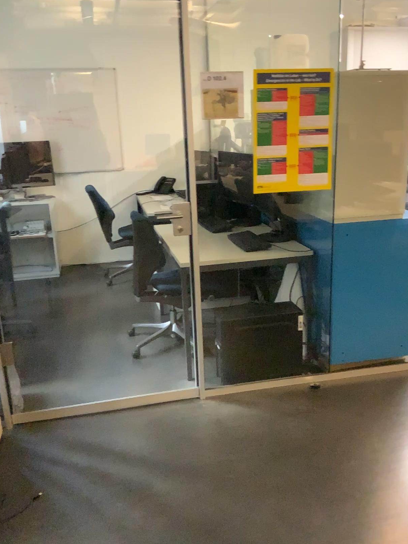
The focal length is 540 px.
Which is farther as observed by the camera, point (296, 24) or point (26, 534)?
point (296, 24)

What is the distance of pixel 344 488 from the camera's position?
2203mm

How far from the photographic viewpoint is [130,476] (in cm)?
236

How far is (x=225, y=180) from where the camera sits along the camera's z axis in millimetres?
2748

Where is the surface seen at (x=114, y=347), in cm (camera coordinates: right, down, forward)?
(-61, 52, 371)

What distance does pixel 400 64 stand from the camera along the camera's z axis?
275 cm

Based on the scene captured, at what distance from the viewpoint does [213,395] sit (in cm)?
301

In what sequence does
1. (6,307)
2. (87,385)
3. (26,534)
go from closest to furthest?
(26,534) → (87,385) → (6,307)

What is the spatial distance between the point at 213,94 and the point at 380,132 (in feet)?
3.06

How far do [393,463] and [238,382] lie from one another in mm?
1000

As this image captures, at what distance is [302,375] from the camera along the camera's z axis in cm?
311

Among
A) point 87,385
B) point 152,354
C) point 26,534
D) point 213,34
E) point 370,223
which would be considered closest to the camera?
point 26,534

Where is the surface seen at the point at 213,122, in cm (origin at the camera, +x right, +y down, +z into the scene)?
(5, -74, 264)

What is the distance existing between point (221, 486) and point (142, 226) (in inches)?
68.9

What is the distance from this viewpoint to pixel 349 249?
9.84 feet

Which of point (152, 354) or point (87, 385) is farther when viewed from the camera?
point (152, 354)

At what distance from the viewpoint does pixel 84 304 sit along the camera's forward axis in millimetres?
4630

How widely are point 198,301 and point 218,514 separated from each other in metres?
1.14

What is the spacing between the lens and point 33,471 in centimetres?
242

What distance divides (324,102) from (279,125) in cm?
27

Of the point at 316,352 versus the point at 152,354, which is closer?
the point at 316,352

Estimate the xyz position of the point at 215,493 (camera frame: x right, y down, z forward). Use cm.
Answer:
(5, 92, 222)

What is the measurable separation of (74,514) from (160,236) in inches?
63.6
